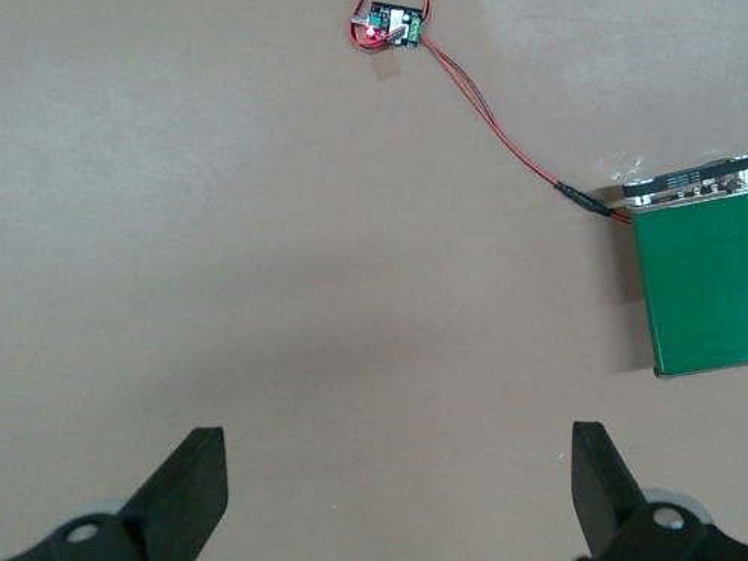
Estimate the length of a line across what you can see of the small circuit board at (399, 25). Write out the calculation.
Real span ≈ 4.8 cm
Edge pixels: (369, 20), (419, 29)
Apparent span = √((419 − 369)² + (29 − 20)²) = 51 px
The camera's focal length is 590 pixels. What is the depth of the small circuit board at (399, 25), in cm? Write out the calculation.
Distance from the camera = focal length × real span ÷ apparent span = 590 × 4.8 ÷ 51 = 55.5 cm
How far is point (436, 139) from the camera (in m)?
0.569
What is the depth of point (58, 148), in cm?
58.9
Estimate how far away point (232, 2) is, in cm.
56.0
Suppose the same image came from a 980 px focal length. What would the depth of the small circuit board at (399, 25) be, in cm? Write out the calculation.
Distance from the camera = focal length × real span ÷ apparent span = 980 × 4.8 ÷ 51 = 92.2 cm
